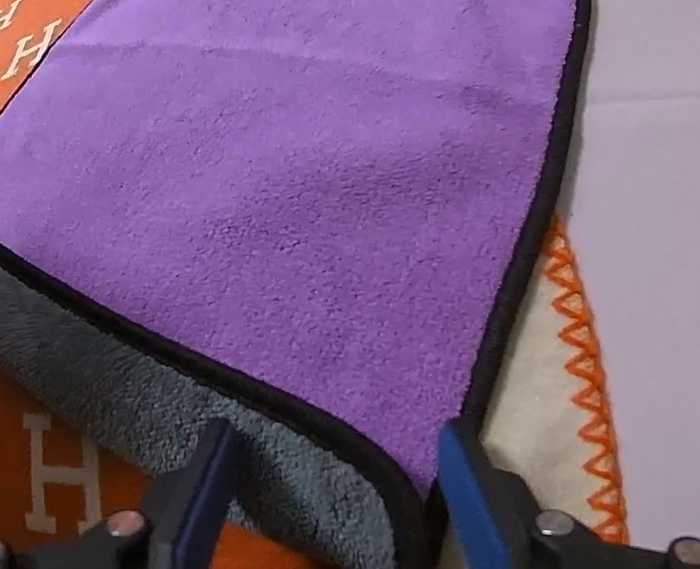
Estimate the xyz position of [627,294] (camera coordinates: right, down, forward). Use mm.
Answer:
(88, 2, 138)

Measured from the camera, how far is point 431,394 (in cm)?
13.1

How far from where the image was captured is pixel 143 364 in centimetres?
13.3

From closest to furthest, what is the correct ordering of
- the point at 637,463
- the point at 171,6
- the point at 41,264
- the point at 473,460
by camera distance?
the point at 473,460
the point at 637,463
the point at 41,264
the point at 171,6

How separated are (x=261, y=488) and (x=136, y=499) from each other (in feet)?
0.17

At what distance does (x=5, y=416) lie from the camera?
15.5 cm

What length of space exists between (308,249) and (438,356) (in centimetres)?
5.2

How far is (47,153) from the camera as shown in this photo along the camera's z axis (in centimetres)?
19.6

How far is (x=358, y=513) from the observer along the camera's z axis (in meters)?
0.11

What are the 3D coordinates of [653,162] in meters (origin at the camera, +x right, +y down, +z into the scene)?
(0.113, -0.047, 0.153)

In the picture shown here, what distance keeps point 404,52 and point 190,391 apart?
0.15 m

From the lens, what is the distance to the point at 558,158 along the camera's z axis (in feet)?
0.50

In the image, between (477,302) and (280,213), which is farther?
(280,213)

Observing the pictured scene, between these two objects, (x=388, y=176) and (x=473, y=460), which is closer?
(x=473, y=460)

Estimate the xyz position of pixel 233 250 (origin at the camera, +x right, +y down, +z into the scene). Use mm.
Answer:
(-38, -11, 157)

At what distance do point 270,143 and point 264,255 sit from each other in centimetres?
4.6

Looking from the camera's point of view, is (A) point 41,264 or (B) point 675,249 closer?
(B) point 675,249

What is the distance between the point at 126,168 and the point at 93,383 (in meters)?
0.09

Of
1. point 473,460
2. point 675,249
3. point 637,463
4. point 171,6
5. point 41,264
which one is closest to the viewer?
point 473,460

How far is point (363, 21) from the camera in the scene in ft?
0.63

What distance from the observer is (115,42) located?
8.67 inches

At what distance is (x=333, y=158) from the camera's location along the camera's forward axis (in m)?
0.17

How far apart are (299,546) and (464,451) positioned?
52mm
